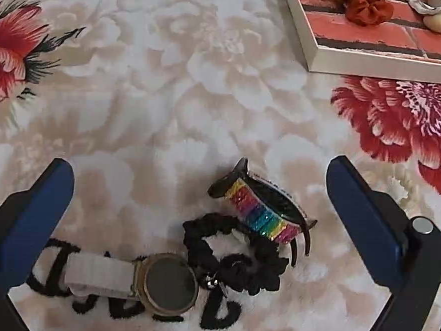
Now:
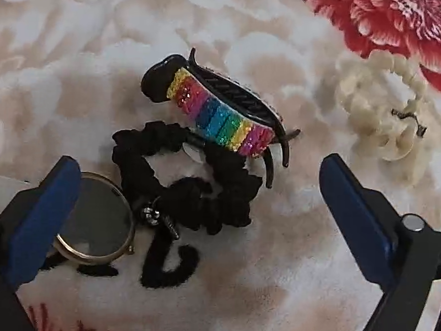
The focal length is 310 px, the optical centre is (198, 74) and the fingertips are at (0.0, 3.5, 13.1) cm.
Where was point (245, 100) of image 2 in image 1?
[281, 203]
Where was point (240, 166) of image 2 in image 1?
[275, 250]
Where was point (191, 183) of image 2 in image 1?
[239, 259]
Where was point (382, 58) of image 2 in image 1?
[388, 159]
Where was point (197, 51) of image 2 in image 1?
[248, 159]
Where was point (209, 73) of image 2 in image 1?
[257, 181]
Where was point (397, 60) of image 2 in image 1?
[398, 164]
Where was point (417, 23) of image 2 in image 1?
[422, 120]
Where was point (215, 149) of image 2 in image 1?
[258, 238]
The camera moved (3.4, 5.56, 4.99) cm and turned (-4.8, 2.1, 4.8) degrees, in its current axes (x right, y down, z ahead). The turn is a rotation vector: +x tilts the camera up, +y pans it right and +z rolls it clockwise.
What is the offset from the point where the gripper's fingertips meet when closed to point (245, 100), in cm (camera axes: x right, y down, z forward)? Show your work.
In image 1: (281, 203)
Lens distortion: too large to triangulate
Depth by eye ≈ 15.8 cm
Right of the camera = (x − centre x) × depth ÷ focal length = (245 − 198) × 15.8 ÷ 310 = 2.4 cm
Down from the camera = (y − centre y) × depth ÷ focal length = (100 − 74) × 15.8 ÷ 310 = 1.3 cm
Offset = (right, down, depth) − fingertips = (2.4, 1.3, 15.8) − (0.0, 3.5, 13.1) = (2.4, -2.2, 2.7) cm
If I closed now, would that point be between the fingertips? no
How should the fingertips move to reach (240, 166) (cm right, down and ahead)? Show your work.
In image 1: (275, 250)
Lens distortion: too large to triangulate
Depth by eye ≈ 14.3 cm
Right of the camera ≈ 2.0 cm
Down from the camera ≈ 4.4 cm
Offset = (right, down, depth) − fingertips = (2.0, 4.4, 14.3) − (0.0, 3.5, 13.1) = (2.0, 0.9, 1.2) cm
If I closed now, would that point be between the fingertips? maybe
